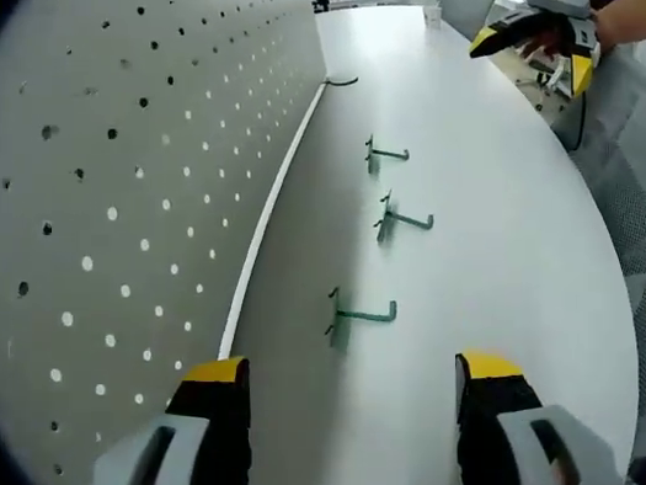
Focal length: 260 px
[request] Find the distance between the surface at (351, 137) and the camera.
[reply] Around 286 millimeters.
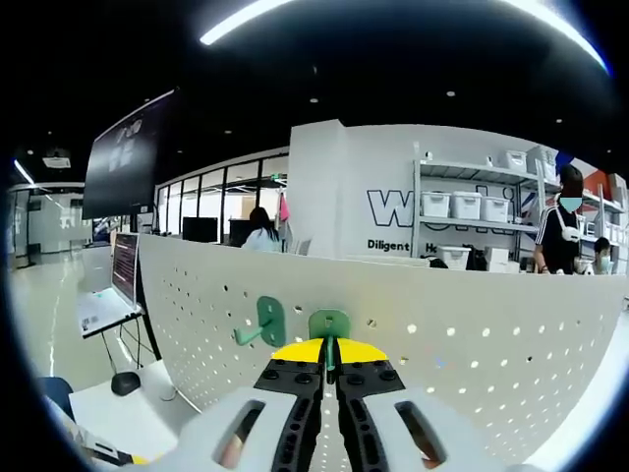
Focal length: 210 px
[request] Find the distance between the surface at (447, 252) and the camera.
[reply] Around 1752 millimeters.
